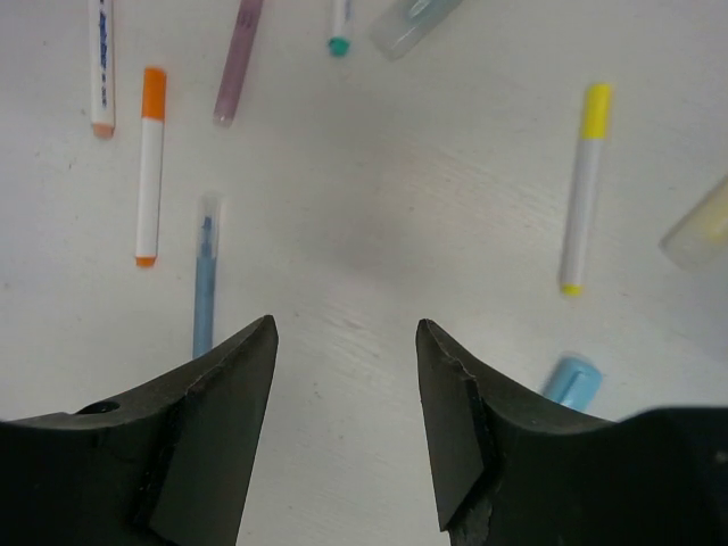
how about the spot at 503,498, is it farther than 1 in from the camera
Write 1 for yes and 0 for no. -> 1
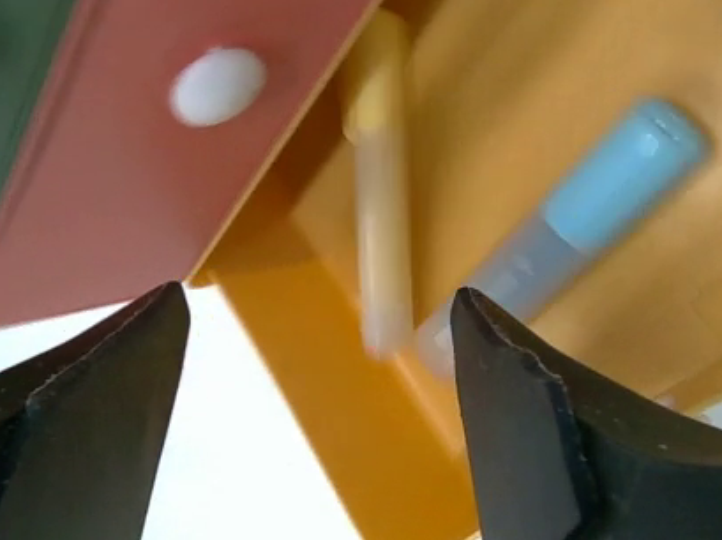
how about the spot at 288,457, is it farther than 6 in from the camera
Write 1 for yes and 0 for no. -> 1
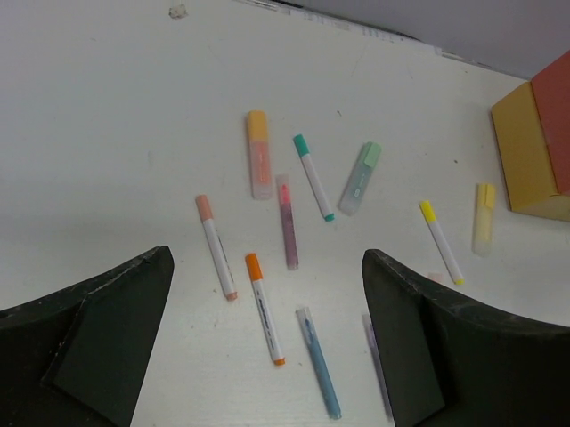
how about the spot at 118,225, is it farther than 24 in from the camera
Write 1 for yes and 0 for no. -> 0
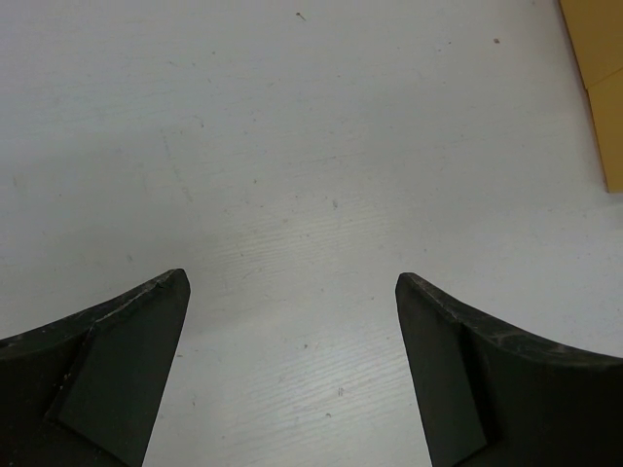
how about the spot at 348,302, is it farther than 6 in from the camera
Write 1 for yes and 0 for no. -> 1
